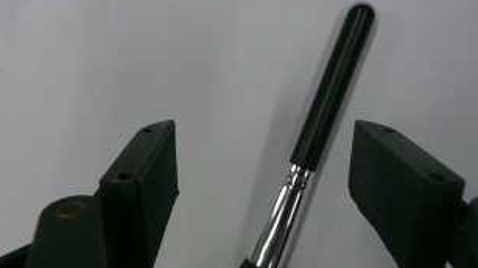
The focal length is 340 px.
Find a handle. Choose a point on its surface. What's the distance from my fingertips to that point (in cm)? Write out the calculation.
Where the fingertips would meet: pixel (265, 143), depth ≈ 11.4 cm
Handle: pixel (333, 86), depth ≈ 14.4 cm
Forward = object depth − fingertip depth = 14.4 − 11.4 = 3.0 cm
Right of the fingertips ≈ 3.2 cm
Down from the fingertips ≈ -2.2 cm
Total distance = √(forward² + right² + down²) = √(3.0² + 3.2² + (-2.2)²) = 4.9 cm
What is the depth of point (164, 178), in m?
0.087
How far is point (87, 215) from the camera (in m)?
0.065
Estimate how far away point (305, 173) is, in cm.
15.0
